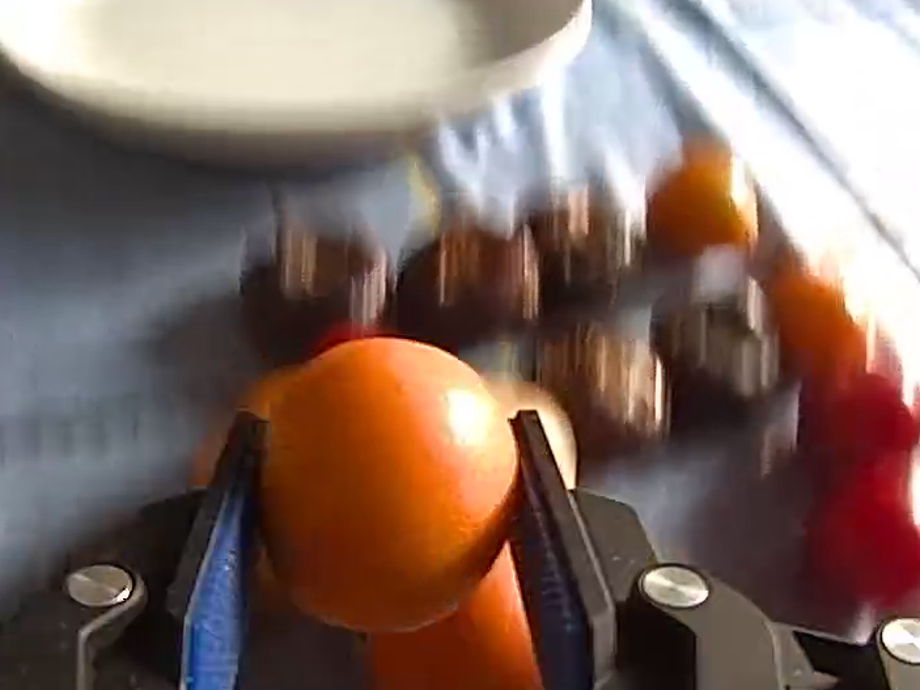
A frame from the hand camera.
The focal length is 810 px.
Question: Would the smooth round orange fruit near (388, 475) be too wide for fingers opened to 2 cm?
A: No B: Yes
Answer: B

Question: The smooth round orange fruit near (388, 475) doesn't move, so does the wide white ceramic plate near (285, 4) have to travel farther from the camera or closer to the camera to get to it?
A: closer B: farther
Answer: A

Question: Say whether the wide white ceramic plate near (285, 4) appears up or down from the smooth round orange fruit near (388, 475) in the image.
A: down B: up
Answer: B

